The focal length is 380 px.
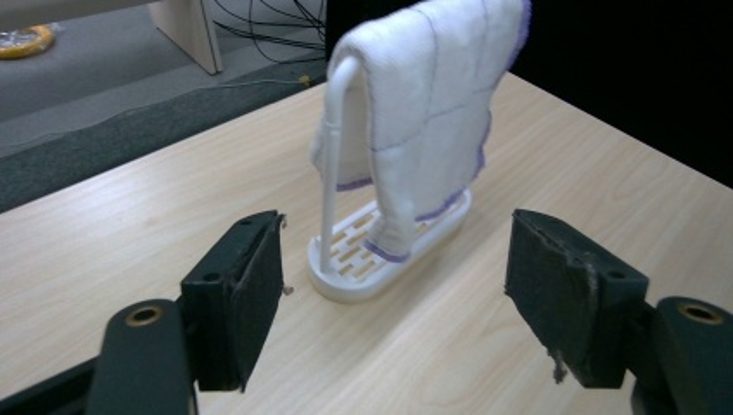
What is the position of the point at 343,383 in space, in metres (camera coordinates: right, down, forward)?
(-0.016, 0.119, 0.253)

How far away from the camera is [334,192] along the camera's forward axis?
208mm

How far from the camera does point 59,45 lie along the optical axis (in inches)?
63.57

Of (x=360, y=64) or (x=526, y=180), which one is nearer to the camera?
(x=360, y=64)

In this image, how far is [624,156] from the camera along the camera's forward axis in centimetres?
44.4

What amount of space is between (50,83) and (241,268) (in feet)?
6.168

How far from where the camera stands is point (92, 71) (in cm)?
151.6

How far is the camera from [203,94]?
1.486 m

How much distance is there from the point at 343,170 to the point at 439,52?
77 millimetres

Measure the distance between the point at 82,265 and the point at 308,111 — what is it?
0.888ft

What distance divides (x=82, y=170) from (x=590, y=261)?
1.447 metres

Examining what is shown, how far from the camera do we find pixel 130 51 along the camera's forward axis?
1644 mm

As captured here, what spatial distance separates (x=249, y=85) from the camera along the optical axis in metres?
1.556

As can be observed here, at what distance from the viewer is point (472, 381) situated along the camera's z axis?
262 mm

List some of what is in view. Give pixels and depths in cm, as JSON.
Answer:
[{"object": "cloth", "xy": [424, 95], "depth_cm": 18.1}]

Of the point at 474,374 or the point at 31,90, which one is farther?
the point at 31,90

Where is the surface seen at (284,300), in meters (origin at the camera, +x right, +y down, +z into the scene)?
(-0.063, 0.071, 0.287)
